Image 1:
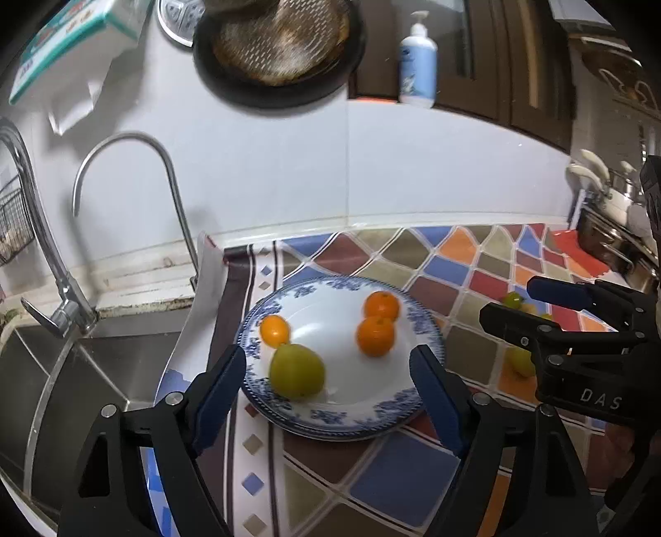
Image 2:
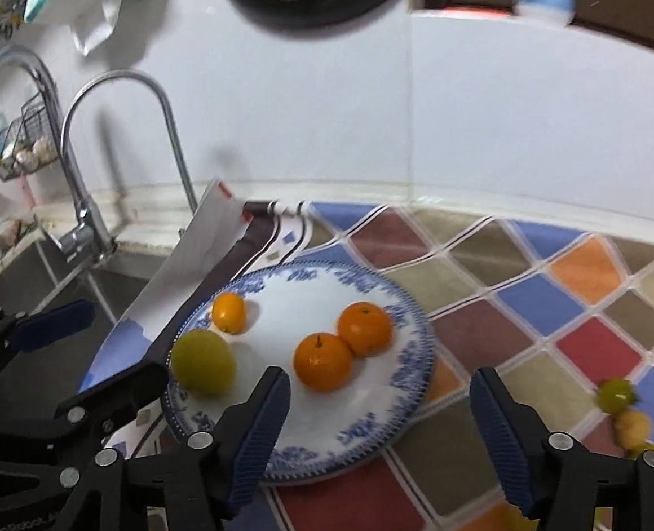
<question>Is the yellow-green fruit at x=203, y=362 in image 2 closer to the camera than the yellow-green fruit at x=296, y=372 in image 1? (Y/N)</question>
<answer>N</answer>
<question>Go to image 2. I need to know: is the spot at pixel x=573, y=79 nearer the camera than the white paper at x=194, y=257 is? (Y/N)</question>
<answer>Y</answer>
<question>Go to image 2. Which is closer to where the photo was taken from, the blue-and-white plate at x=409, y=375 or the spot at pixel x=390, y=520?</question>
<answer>the spot at pixel x=390, y=520</answer>
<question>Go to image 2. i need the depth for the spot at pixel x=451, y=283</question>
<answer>about 31.0 cm</answer>
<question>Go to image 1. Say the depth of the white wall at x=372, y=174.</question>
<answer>about 36.0 cm</answer>
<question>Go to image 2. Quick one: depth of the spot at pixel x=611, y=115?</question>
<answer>about 22.4 cm</answer>
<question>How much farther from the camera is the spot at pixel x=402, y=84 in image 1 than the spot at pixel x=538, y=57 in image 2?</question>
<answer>7.7 cm</answer>
